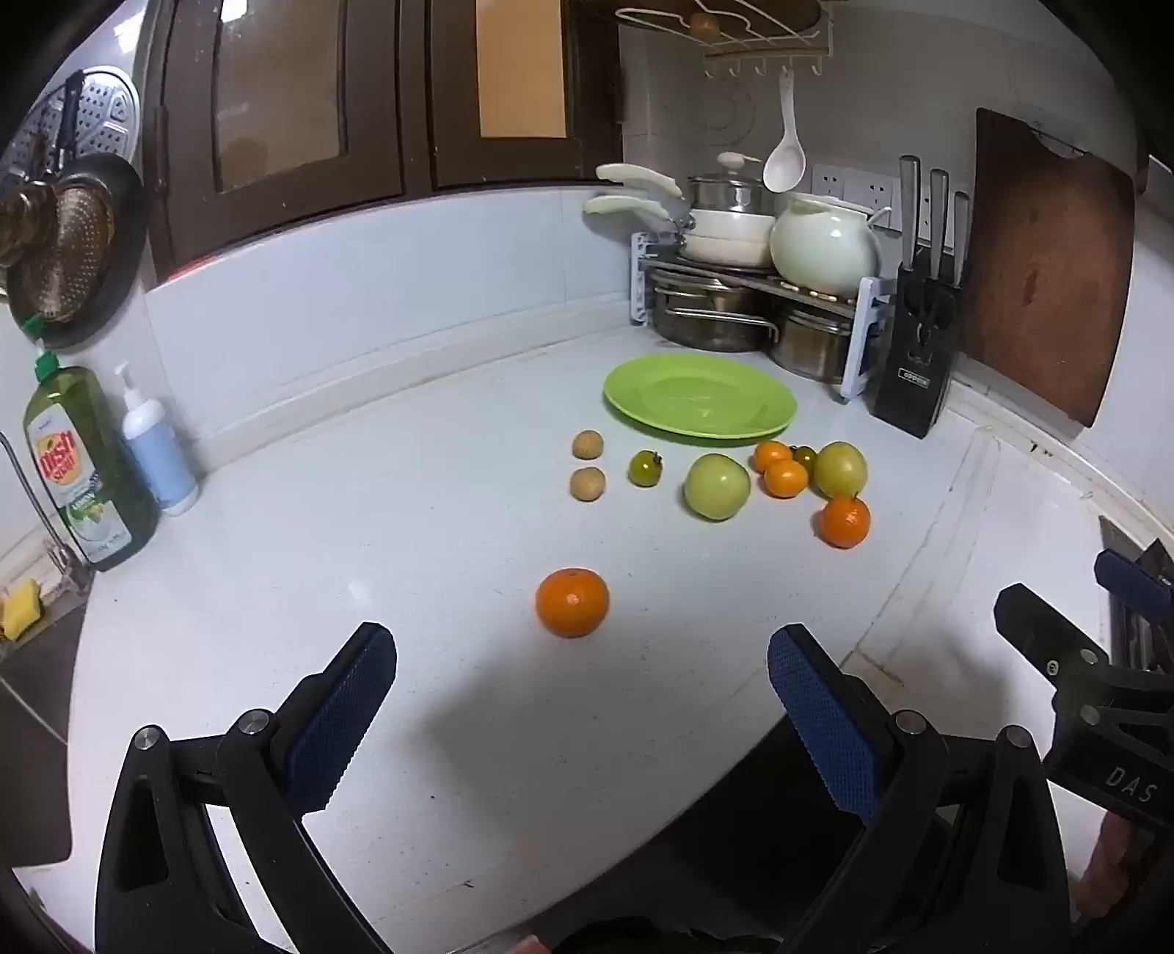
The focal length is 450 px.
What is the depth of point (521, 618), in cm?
27.3
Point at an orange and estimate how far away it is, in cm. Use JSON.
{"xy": [572, 601], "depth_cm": 24.6}
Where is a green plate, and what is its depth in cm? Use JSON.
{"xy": [695, 395], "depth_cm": 51.0}
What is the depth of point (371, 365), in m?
0.53
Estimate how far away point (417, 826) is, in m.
0.17
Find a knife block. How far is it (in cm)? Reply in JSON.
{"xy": [927, 339], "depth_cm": 38.9}
